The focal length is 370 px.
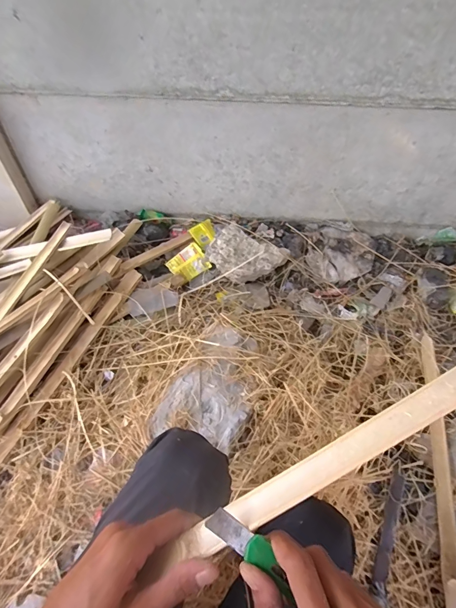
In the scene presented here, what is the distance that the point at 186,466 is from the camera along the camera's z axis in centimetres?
43.9

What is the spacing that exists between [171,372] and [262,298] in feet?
1.226

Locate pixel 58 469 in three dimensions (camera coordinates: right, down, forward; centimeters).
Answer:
(-36.9, 36.0, 79.3)

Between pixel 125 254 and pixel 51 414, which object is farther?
pixel 125 254

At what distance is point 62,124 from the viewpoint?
1023mm

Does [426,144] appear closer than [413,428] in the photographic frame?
No

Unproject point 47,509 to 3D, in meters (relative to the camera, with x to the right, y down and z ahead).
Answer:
(-0.379, 0.431, 0.767)

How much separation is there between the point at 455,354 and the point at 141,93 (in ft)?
3.586

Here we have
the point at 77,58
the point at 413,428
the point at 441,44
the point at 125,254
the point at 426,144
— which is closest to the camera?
the point at 413,428

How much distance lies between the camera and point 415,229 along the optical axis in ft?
4.054

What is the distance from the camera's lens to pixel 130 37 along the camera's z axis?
0.856m

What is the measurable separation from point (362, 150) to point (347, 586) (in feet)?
3.445

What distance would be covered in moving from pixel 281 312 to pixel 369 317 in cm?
25.5

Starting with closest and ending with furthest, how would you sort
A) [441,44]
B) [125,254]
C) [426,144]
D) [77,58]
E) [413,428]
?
[413,428] < [441,44] < [77,58] < [426,144] < [125,254]

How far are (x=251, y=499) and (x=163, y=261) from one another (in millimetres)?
984

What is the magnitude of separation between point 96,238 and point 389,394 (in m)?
0.882

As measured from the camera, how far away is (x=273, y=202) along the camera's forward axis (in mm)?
1191

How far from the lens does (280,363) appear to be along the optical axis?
0.869 m

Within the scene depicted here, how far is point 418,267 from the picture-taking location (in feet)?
3.778

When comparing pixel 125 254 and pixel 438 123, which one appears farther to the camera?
pixel 125 254

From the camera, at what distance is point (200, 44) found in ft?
2.801

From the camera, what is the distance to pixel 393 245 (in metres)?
1.238

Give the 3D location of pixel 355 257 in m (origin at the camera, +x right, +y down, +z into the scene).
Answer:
(0.414, -0.151, 1.189)
